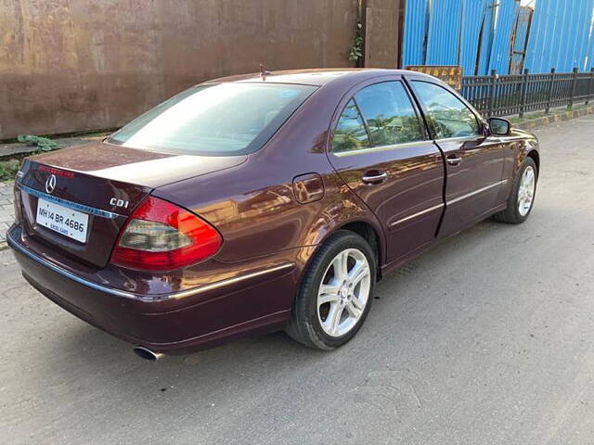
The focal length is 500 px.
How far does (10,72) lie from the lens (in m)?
6.87

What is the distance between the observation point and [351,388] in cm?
256

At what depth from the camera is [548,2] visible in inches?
696

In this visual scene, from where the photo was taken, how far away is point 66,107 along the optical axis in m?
7.52

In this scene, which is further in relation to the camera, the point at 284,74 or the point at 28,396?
the point at 284,74

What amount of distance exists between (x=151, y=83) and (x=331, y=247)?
662 cm

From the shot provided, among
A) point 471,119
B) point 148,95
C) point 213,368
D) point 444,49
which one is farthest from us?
point 444,49

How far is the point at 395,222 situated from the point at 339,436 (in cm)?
143

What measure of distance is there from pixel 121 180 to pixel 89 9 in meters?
6.38

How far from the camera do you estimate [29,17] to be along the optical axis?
22.6 feet

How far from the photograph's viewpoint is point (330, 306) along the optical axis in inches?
113

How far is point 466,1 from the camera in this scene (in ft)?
44.3

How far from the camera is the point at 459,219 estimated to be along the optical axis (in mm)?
3988

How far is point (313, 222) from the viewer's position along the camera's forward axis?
2.58 meters

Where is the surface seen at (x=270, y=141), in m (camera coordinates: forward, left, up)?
(2.56, 0.13, 0.41)

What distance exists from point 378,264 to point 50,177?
77.1 inches

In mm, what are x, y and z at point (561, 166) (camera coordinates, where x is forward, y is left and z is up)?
(7875, -4145, 881)

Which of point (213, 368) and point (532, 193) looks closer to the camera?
point (213, 368)

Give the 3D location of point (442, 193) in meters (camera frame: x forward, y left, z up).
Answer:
(3.62, -1.05, 0.21)

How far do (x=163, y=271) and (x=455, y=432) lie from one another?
1.47 metres

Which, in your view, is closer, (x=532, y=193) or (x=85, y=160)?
(x=85, y=160)

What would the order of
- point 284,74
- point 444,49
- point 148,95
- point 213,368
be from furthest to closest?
point 444,49 → point 148,95 → point 284,74 → point 213,368

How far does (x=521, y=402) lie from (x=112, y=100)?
24.2ft
